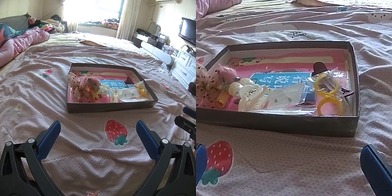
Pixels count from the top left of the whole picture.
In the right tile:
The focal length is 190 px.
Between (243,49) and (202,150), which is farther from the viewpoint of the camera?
(243,49)

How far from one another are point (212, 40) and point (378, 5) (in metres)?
0.744

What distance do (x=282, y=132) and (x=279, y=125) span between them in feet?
0.045

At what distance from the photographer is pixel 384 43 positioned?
17.14 inches

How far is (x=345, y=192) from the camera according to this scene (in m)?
0.181

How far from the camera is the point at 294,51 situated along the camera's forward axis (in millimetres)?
426

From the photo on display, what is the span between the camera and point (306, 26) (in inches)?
22.30

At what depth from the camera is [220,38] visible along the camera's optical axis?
585mm

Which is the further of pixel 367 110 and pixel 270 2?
pixel 270 2

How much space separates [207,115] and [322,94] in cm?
18.0

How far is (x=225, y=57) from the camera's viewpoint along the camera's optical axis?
1.459 feet

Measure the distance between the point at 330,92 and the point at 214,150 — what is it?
188 mm

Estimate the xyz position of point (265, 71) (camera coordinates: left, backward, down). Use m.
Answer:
(0.060, -0.397, -0.055)

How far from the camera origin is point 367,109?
0.922 ft

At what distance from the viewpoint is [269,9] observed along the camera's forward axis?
876 millimetres

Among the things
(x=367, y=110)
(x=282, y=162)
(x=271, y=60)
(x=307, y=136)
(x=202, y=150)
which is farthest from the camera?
(x=271, y=60)

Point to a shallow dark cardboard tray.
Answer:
(267, 125)

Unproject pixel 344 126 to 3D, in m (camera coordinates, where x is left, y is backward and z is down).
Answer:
(-0.063, -0.234, 0.036)

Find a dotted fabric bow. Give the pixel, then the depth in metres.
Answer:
[202,81], 0.329 metres
